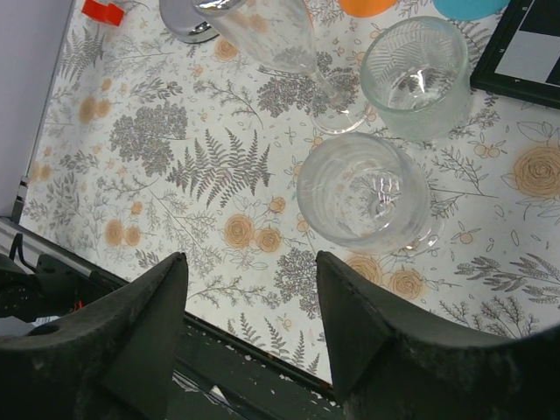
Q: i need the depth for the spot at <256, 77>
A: 0.452 meters
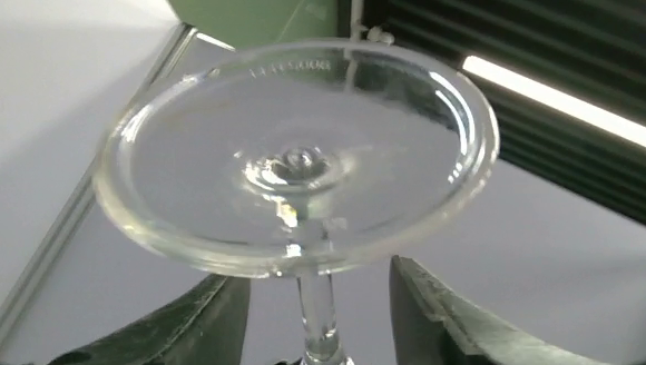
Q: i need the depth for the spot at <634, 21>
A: 1.848 meters
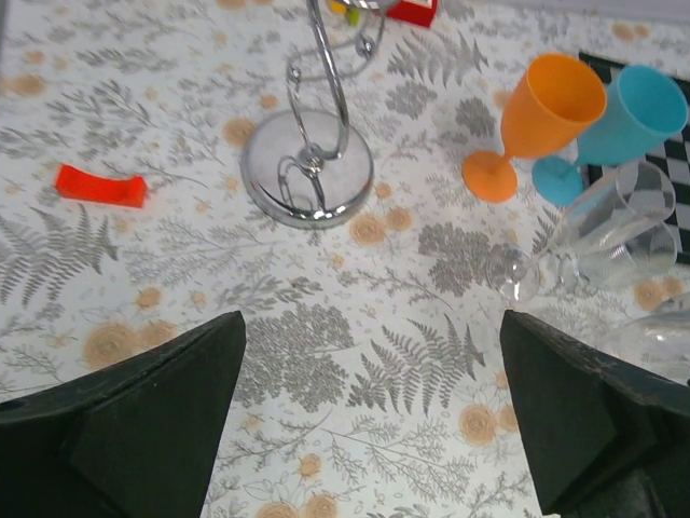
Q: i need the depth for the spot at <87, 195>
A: 0.474 meters
